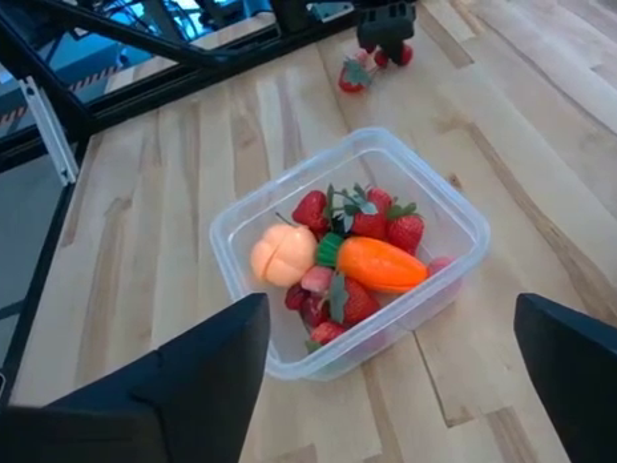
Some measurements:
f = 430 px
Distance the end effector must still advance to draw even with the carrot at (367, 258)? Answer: Close to 20.0 centimeters.
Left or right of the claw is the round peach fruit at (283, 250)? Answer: left
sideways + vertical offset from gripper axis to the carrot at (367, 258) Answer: Aligning the claw with the carrot at (367, 258) in gripper coordinates takes 0.9 centimeters to the left and 7.1 centimeters down.
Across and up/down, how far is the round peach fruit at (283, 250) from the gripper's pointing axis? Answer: It's 7.5 centimeters to the left and 7.3 centimeters down in the gripper's frame.
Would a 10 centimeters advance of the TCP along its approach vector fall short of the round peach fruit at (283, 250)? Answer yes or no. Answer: yes
